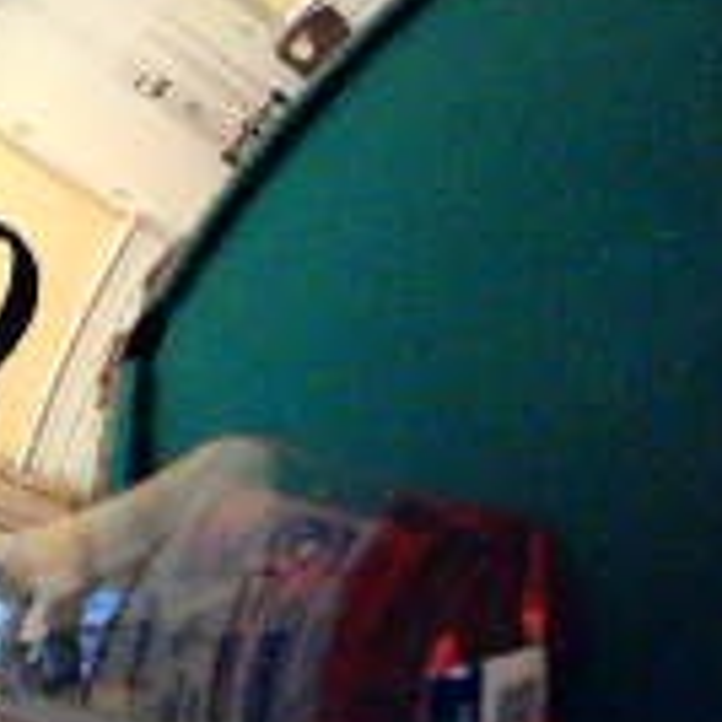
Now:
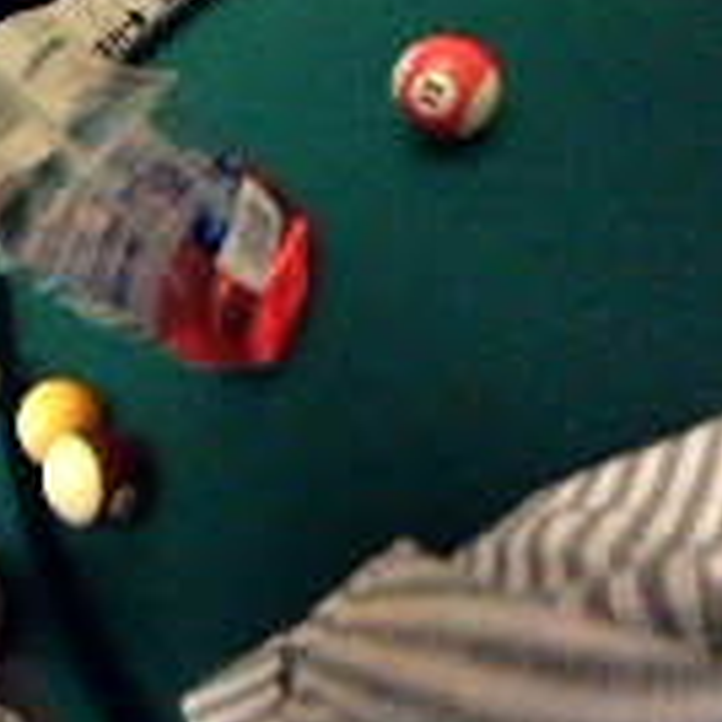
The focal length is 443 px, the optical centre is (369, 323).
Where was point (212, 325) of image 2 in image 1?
out of view
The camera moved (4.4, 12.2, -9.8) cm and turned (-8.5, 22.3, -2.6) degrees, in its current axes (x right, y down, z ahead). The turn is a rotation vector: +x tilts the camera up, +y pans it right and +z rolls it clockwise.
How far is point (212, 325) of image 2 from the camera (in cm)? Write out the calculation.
Same point in image 1: out of view, so can't triangulate
Depth: about 18.0 cm
